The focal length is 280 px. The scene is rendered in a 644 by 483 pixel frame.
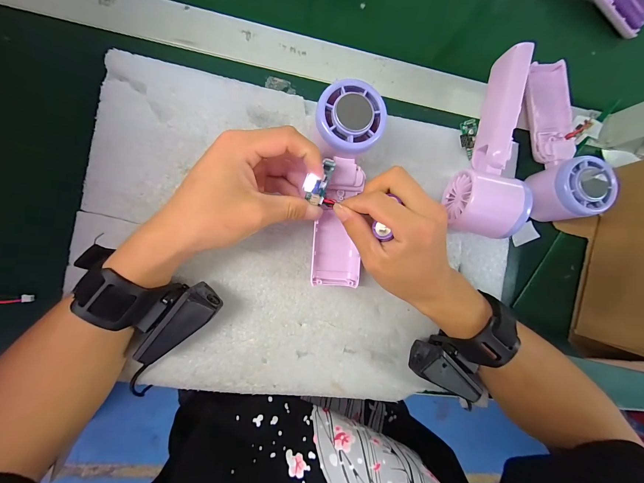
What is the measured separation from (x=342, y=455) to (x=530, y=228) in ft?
0.98

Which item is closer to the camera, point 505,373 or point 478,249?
point 505,373

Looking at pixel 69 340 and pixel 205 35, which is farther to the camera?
pixel 205 35

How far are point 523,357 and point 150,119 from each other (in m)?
0.38

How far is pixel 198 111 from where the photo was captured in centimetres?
24.6

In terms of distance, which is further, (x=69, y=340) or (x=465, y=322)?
(x=465, y=322)

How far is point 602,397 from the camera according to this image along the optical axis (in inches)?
9.92

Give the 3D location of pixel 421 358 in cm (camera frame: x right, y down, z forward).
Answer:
(8.9, 10.4, 24.5)

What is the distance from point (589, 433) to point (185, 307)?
0.35 m

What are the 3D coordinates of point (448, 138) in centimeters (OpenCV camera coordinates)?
(13.1, -10.6, 28.4)

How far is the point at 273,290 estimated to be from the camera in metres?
0.26

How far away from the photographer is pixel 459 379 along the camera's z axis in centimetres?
24.5

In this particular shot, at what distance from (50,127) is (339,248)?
36.9cm

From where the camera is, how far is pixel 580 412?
23.9 centimetres

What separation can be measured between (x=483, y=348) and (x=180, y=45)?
1.267 ft

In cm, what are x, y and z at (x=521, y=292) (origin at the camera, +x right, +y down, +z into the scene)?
(21.9, 5.7, 30.2)

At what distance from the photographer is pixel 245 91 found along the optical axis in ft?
0.83

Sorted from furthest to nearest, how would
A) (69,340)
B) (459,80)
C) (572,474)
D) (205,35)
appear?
(459,80) > (205,35) > (572,474) > (69,340)

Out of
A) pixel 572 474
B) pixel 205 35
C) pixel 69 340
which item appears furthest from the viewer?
pixel 205 35

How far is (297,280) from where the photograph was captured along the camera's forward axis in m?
0.26

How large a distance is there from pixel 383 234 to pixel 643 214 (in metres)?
0.28

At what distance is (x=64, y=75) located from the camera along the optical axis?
1.077ft

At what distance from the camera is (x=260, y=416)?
0.26 meters
